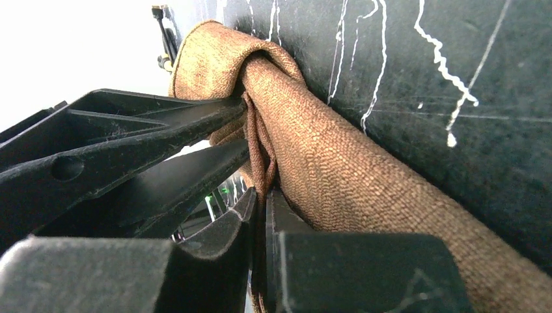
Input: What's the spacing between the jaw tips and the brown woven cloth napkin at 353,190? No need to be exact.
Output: 3 in in a straight line.
